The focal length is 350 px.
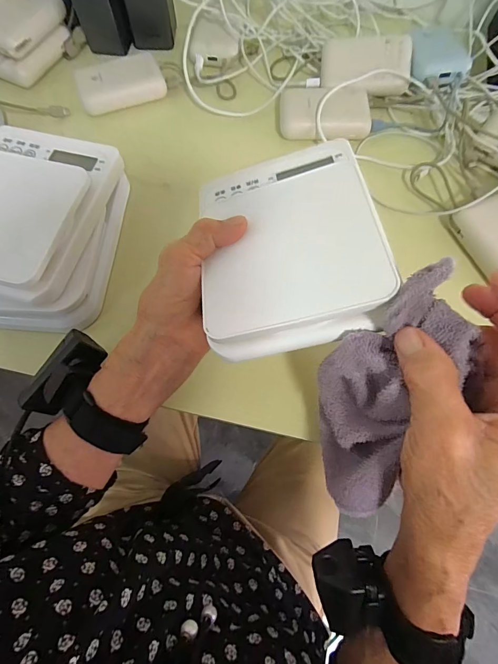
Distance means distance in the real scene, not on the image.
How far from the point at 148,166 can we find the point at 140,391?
27.8cm

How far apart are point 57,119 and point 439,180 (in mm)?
462

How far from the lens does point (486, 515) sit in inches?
6.73

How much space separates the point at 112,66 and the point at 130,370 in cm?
39.6

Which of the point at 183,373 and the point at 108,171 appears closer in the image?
the point at 183,373

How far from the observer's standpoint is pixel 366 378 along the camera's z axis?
217 millimetres

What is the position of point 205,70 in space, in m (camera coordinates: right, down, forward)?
(-0.056, -0.334, 0.446)

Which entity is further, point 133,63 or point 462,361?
point 133,63

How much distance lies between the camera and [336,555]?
23.5 cm

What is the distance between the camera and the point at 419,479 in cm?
17.8

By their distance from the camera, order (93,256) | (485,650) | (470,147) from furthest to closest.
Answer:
(485,650) > (470,147) > (93,256)

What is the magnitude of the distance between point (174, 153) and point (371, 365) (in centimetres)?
34.7

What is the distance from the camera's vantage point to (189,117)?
43.1 cm

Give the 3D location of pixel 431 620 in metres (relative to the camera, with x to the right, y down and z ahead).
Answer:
(0.106, 0.167, 0.202)

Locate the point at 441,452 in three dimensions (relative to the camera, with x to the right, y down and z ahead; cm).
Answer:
(9.2, 5.8, 16.8)

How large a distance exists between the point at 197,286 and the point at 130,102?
32.9 centimetres

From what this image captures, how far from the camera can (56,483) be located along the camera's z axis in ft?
0.88

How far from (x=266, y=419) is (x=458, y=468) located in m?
0.17

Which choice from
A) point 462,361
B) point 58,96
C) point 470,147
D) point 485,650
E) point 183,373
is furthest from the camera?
point 485,650

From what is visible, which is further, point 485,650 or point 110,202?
point 485,650

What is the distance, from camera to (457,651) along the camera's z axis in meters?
0.20

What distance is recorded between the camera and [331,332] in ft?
0.73

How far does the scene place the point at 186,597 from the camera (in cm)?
24.3
